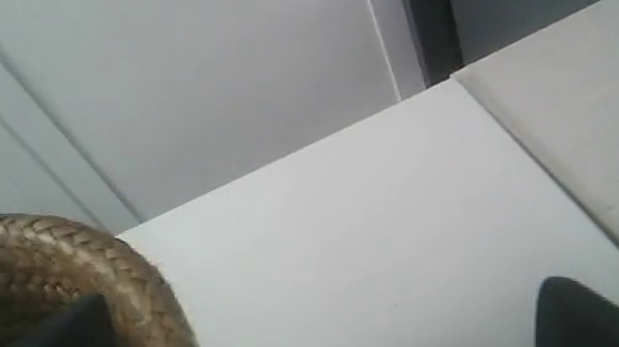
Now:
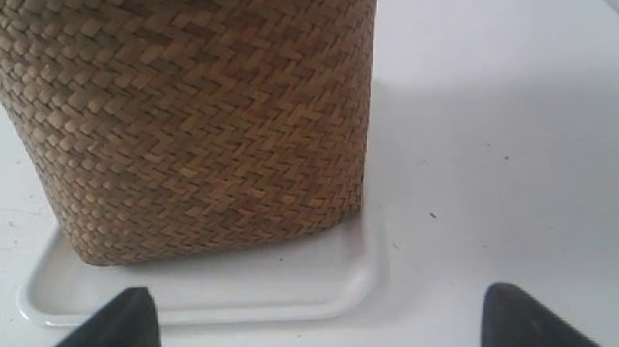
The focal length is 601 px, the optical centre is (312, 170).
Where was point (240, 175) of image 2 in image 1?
out of view
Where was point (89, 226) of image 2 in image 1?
out of view
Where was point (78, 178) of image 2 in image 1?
out of view
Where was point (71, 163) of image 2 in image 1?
out of view
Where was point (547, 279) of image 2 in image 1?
out of view
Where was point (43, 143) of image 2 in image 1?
out of view
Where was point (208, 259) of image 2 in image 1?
out of view
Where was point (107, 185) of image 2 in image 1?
out of view
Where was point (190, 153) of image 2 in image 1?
out of view
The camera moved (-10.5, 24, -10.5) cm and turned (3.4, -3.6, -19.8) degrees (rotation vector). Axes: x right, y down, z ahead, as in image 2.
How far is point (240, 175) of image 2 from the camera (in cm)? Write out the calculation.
In image 1: out of view, so can't triangulate
Depth: about 29.9 cm
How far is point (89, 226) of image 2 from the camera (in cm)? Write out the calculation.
In image 1: out of view, so can't triangulate
Depth: about 31.7 cm
